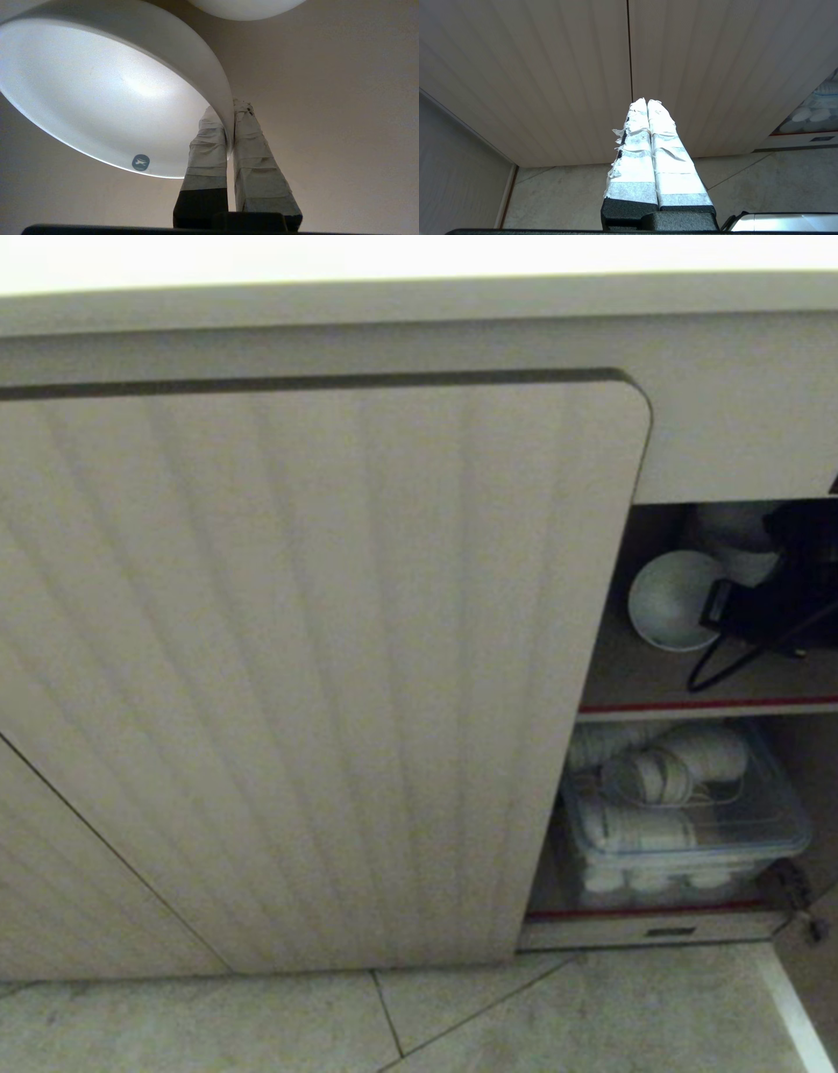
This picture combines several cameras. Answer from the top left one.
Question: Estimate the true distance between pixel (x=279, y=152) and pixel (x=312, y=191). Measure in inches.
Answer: It comes to 3 inches.

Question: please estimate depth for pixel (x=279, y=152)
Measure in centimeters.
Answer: About 33 centimeters from the camera.

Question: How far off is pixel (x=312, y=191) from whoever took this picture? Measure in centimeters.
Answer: I'd say 29 centimeters.

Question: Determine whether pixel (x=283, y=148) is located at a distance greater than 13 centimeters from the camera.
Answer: yep

